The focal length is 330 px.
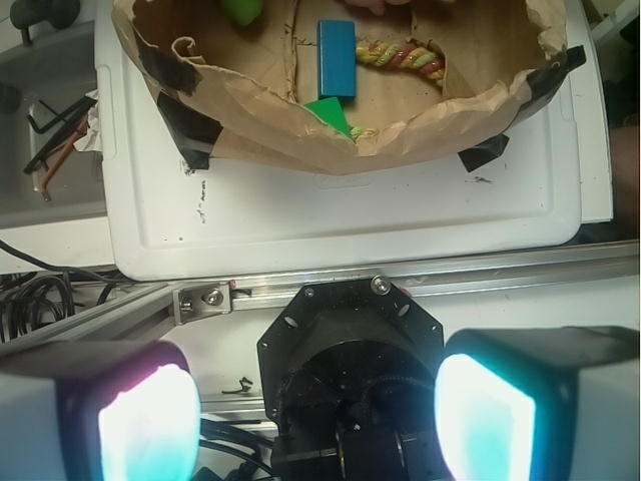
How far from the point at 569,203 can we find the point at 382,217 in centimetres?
16.1

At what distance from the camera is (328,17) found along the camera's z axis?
278 mm

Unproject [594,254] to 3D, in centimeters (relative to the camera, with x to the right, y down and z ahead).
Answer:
(24.9, 0.8, 26.4)

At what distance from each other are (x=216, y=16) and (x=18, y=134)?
25.3 centimetres

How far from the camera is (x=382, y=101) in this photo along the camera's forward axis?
0.282m

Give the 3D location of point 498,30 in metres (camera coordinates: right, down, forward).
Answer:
(0.159, -0.176, 0.252)

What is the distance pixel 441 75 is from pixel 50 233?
0.378 meters

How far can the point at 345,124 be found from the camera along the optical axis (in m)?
0.271

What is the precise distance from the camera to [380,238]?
0.887ft

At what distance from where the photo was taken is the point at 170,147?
0.919ft

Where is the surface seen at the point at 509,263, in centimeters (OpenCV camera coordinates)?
(17.0, 1.5, 26.8)

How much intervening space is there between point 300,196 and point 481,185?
0.493 ft

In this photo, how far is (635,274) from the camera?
0.263m

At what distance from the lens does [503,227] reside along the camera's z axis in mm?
267

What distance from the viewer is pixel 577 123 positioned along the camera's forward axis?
0.268m

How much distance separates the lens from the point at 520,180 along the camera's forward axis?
0.269 meters

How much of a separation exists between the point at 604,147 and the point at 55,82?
0.542 metres

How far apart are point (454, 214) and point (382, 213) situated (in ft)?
0.196
